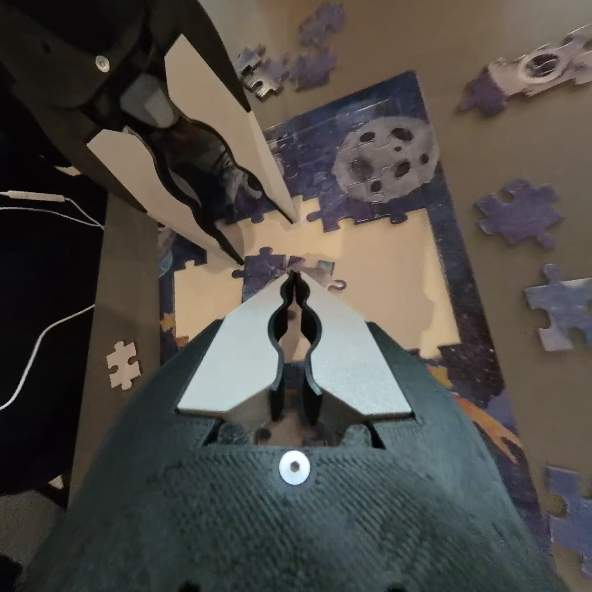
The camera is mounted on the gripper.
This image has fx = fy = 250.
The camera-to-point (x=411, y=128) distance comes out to 16.0 cm.
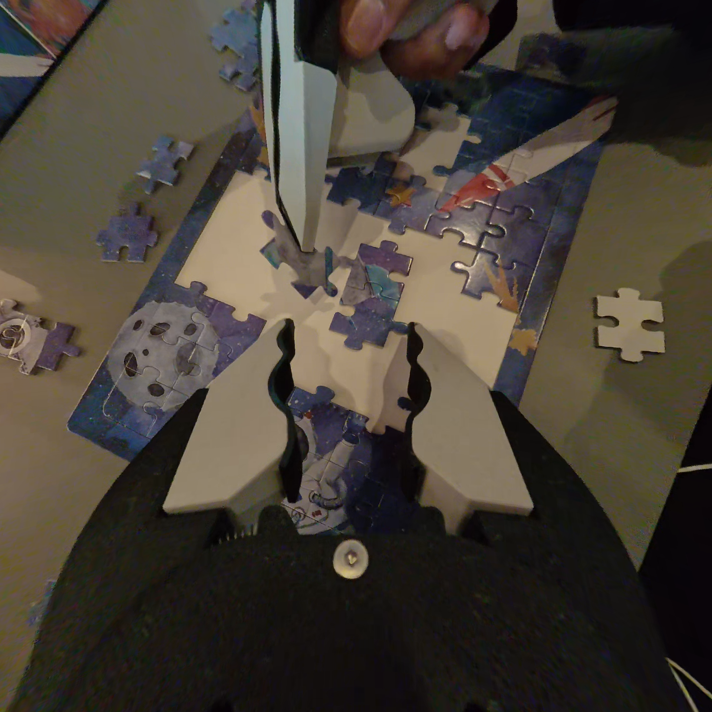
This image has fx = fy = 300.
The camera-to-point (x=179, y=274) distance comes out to 17.6 cm.
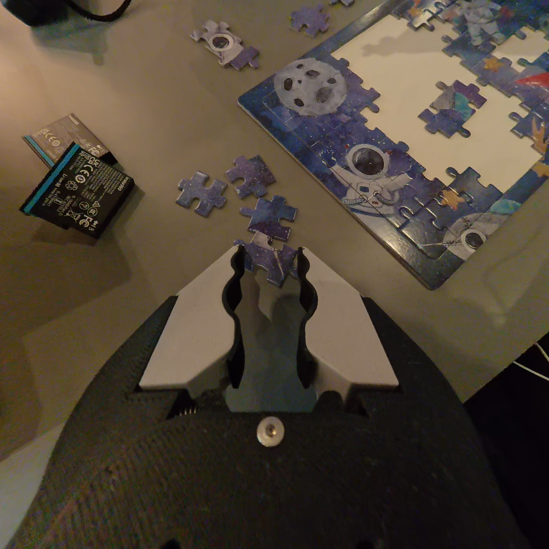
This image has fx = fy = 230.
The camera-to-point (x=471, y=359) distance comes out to 14.7 cm.
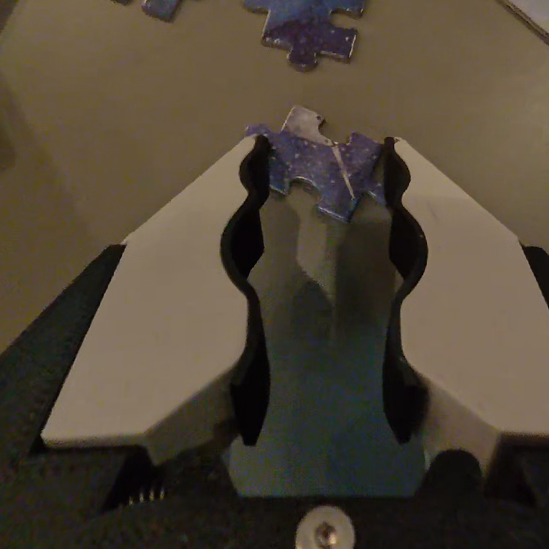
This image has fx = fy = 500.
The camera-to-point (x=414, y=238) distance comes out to 9.7 cm.
